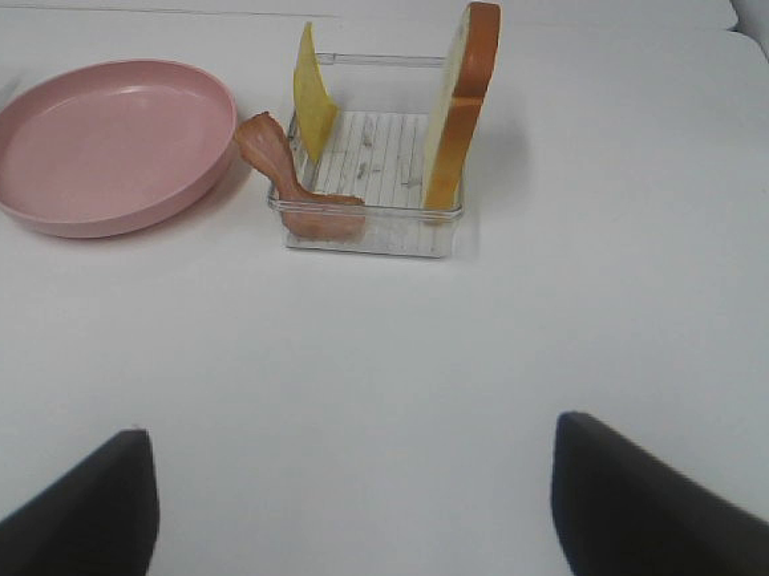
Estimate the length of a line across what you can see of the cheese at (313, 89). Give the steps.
True span ≈ 9.3 cm
Opposite edges: (303, 30), (324, 149)
Span in the image = √((324 - 303)² + (149 - 30)²) = 121 px
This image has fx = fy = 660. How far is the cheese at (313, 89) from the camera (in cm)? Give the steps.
Depth = focal length × true span / span in the image = 660 × 9.3 / 121 = 50.7 cm
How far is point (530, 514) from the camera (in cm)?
35.0
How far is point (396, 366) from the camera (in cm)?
41.3
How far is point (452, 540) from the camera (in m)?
0.34
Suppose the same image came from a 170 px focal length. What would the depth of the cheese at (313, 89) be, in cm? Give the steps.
Depth = focal length × true span / span in the image = 170 × 9.3 / 121 = 13.1 cm
